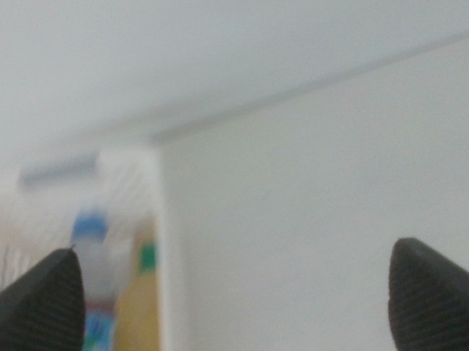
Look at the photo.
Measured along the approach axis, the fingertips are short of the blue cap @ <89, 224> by 375 mm.
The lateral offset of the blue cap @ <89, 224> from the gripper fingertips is 144 mm to the left.
